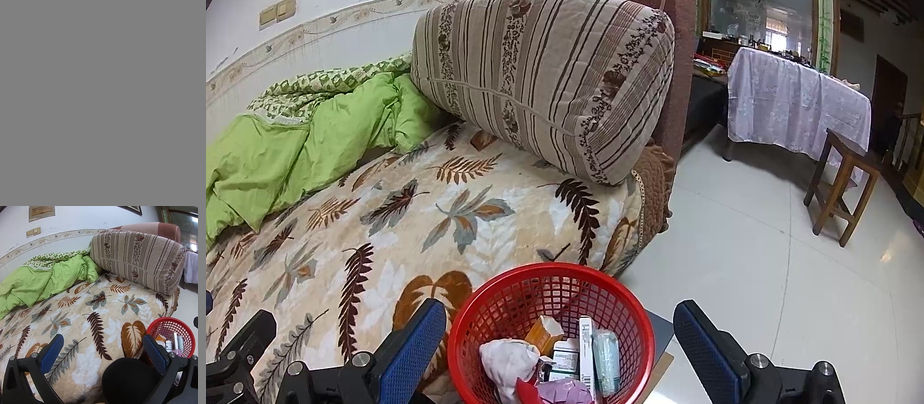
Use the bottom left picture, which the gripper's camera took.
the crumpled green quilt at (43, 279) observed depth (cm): 64
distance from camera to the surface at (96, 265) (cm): 80
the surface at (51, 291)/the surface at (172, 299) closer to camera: surface at (172, 299)
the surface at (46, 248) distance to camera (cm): 77
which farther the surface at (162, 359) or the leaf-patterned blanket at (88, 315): leaf-patterned blanket at (88, 315)
